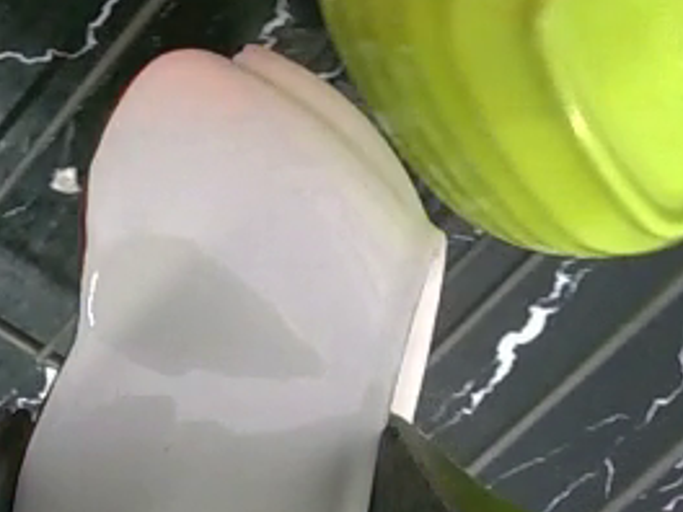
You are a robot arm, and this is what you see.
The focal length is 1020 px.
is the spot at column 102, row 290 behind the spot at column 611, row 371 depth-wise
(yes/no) no
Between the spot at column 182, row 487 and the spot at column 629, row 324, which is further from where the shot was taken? Farther: the spot at column 629, row 324
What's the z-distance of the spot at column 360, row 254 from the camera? The spot at column 360, row 254 sits about 13.4cm away.
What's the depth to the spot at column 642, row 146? 17.8cm.
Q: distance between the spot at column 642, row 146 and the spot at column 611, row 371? approx 13.2cm
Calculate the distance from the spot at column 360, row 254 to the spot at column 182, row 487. Best guess: 3.8cm.
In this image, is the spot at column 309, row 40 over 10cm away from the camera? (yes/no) yes
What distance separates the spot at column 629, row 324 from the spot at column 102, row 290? I get 20.2cm.
